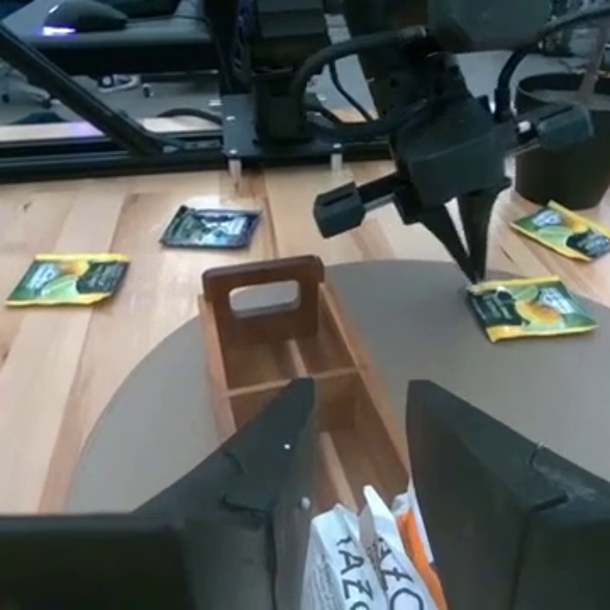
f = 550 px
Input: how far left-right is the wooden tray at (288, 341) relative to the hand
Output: Maybe 2.8 centimetres to the left.
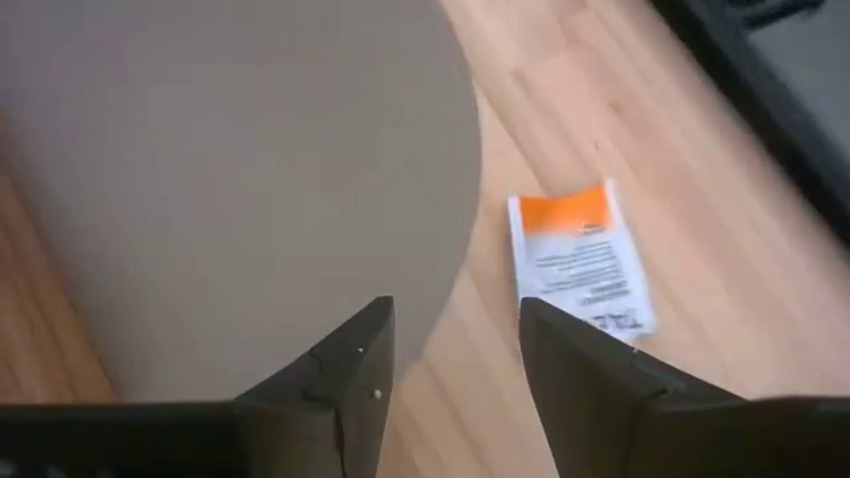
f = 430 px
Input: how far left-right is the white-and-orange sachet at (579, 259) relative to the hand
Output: Maybe 6.6 centimetres to the right.
